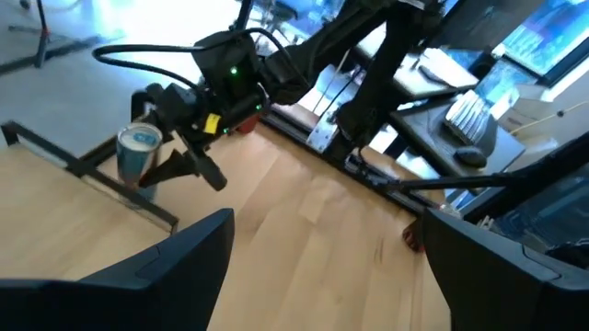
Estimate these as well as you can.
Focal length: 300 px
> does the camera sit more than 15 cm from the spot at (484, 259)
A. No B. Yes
A.
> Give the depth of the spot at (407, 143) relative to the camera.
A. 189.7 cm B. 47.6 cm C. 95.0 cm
C.
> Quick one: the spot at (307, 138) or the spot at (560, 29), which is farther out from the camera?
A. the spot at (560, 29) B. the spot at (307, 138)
A.
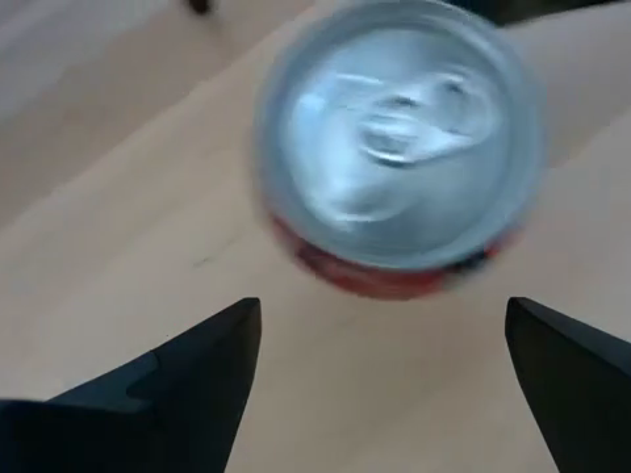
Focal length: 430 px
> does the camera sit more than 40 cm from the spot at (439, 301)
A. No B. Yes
A.
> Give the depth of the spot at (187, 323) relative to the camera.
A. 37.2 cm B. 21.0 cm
B.
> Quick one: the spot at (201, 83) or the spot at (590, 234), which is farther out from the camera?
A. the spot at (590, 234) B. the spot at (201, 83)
B.
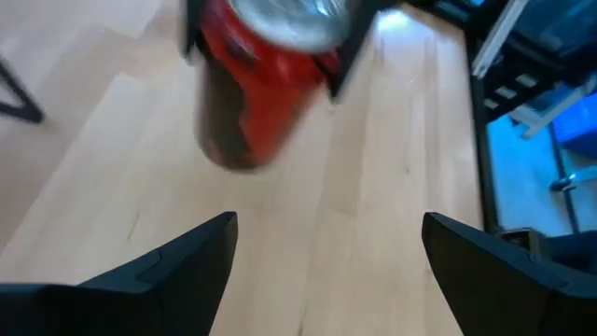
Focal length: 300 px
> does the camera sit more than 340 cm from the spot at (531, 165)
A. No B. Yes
A.
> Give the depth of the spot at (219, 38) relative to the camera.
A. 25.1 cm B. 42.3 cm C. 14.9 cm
C.
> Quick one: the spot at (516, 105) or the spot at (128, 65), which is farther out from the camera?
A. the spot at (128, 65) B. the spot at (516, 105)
B.
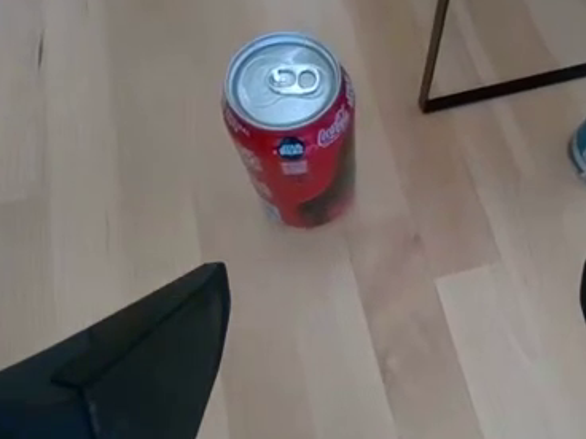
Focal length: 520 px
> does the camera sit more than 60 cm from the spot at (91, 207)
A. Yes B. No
B.
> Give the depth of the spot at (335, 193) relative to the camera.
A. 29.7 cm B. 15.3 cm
A.
